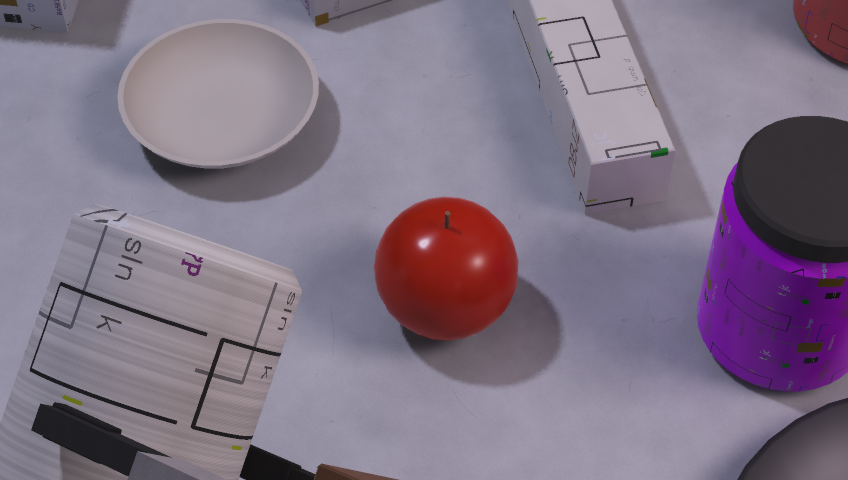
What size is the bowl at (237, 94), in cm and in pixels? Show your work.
True size ≈ 10.5 cm
Edge pixels: (118, 94), (317, 94)
Size in pixels = 317 − 118 = 199 px
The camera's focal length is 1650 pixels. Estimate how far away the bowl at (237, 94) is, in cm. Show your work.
Distance from the camera = focal length × true size ÷ size in pixels = 1650 × 10.5 ÷ 199 = 87.1 cm
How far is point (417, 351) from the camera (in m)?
0.798
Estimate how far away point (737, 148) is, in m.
0.879
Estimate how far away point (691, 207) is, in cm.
85.4
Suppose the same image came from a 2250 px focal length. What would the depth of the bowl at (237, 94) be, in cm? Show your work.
Distance from the camera = focal length × true size ÷ size in pixels = 2250 × 10.5 ÷ 199 = 118.7 cm
